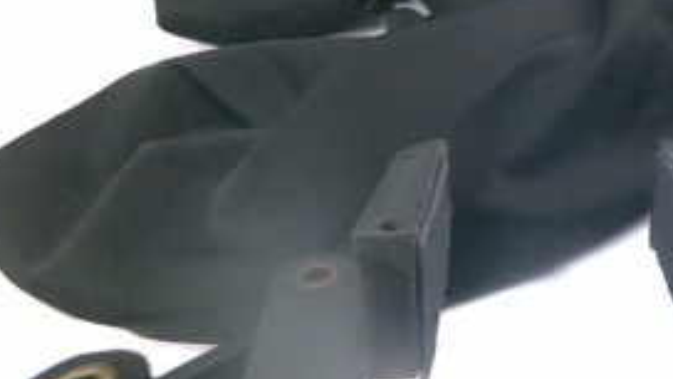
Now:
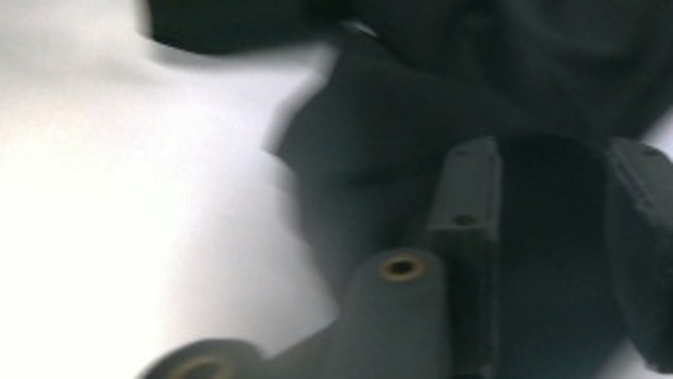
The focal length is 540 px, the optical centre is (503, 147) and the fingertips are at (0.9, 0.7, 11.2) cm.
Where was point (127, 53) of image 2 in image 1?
[140, 45]
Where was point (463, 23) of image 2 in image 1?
out of view
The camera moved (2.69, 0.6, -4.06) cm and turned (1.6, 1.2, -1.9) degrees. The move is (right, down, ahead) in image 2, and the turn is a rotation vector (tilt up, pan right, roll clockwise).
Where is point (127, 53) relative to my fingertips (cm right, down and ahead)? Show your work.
Same point in image 1: (140, 45)
Lens distortion: small
Corrected for the turn = (140, 45) rotated by (-1.6, -1.2, 1.9) degrees = (129, 47)
Disparity in y = 47 - 53 = -6 px, too small to triangulate
Estimated depth ≈ 22.8 cm
Right of the camera ≈ -16.1 cm
Down from the camera ≈ -4.0 cm
From the fingertips = (right, down, depth) - fingertips = (-16.1, -4.0, 22.8) - (0.9, 0.7, 11.2) = (-17.0, -4.7, 11.6) cm
Between the fingers? no
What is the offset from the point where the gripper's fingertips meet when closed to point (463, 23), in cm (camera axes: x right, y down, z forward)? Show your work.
Same point in image 1: out of view, so can't triangulate
Estimated depth ≈ 21.4 cm
Right of the camera = (x - centre x) × depth / focal length = (463 - 503) × 21.4 / 540 = -1.6 cm
Down from the camera = (y - centre y) × depth / focal length = (23 - 147) × 21.4 / 540 = -4.9 cm
From the fingertips = (right, down, depth) - fingertips = (-1.6, -4.9, 21.4) - (0.9, 0.7, 11.2) = (-2.5, -5.6, 10.2) cm
Between the fingers? no
